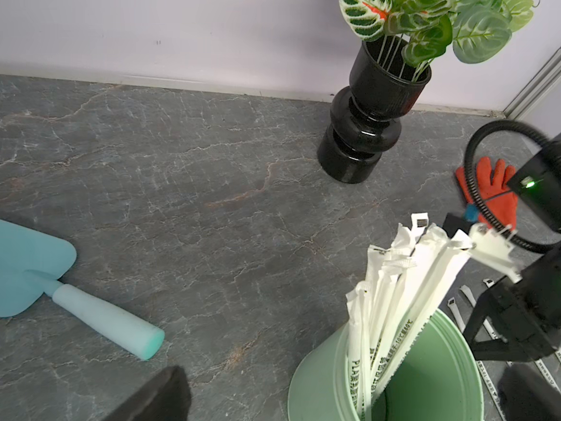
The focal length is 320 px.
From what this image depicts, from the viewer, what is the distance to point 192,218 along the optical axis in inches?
16.04

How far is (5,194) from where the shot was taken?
38.3 centimetres

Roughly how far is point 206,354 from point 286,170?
24.2 cm

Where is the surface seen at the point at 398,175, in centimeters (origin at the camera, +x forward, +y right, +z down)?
(51.5, 19.9, -5.6)

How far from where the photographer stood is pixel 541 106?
659 mm

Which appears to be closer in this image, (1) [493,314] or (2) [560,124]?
(1) [493,314]

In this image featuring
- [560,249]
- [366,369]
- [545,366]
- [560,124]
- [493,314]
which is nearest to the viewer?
[366,369]

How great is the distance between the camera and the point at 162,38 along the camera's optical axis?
1.578 ft

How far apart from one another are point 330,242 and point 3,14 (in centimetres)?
46.2

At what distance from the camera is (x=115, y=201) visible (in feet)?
1.317

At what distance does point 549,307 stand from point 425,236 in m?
0.168

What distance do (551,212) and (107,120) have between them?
0.500 m

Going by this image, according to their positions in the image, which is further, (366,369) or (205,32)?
(205,32)

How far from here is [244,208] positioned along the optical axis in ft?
1.404

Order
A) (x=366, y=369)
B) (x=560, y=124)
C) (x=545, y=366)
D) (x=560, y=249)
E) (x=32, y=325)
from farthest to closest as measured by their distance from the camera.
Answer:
(x=560, y=124) > (x=545, y=366) > (x=32, y=325) > (x=560, y=249) > (x=366, y=369)

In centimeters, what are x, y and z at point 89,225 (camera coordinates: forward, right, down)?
(38.2, -19.4, 1.4)

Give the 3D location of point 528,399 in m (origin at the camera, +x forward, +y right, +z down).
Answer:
(0.074, 0.063, 0.045)

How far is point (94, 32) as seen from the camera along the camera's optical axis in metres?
0.463

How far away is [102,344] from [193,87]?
34.2 cm

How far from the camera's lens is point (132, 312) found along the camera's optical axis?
34.6 cm

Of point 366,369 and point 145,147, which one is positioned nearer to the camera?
point 366,369

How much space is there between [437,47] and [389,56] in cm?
9.5

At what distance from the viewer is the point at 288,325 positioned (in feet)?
1.195
